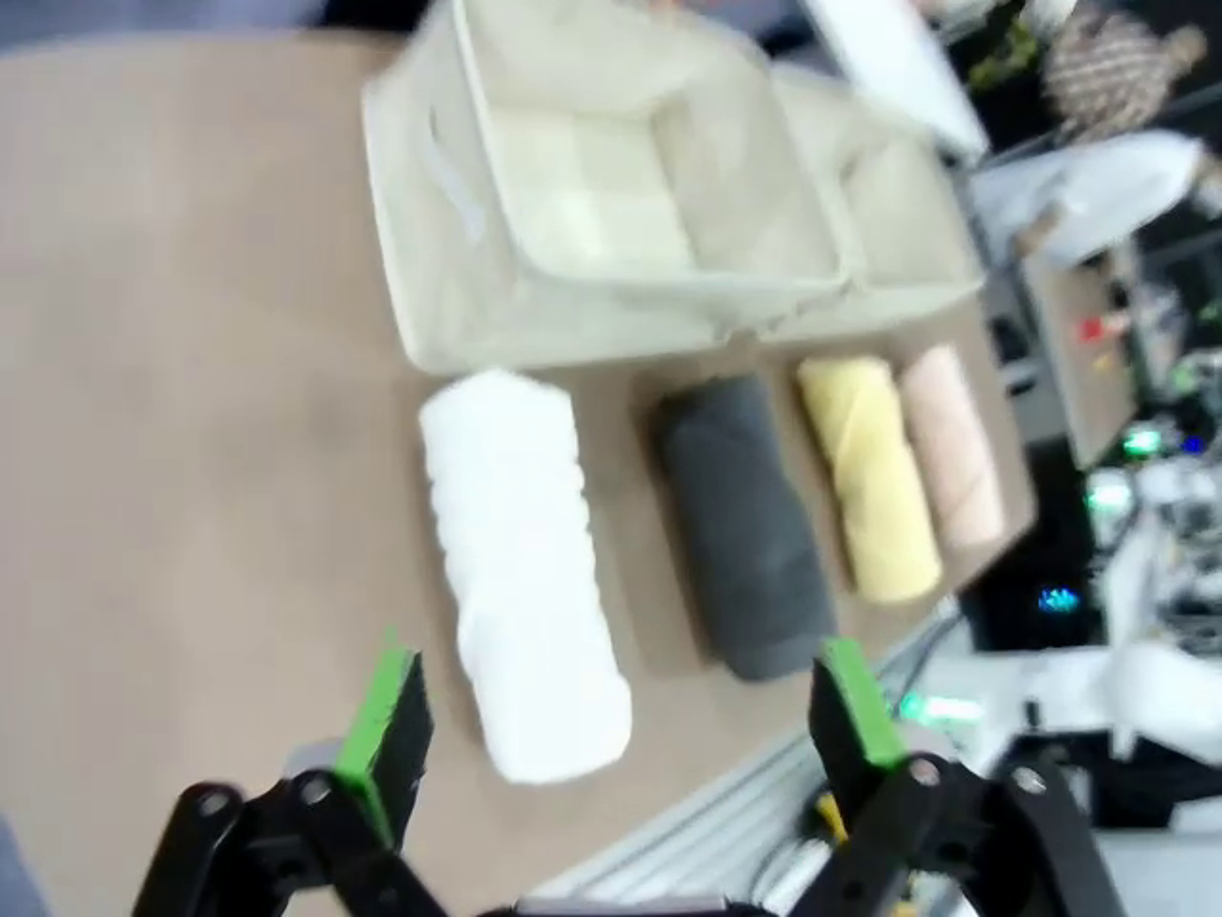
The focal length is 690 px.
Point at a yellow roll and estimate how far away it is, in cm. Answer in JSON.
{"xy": [850, 396], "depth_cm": 56.5}
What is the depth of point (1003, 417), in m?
0.920
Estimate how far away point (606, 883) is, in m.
0.570
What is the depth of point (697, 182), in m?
0.539
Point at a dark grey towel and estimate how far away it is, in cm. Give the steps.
Location: (757, 577)
Opposite edges: (703, 384), (784, 675)
Apparent size = √((784 - 703)² + (675 - 384)²) = 302 px
Physical size ≈ 20.2 cm
Depth = focal length · physical size / apparent size = 690 · 20.2 / 302 = 46.2 cm
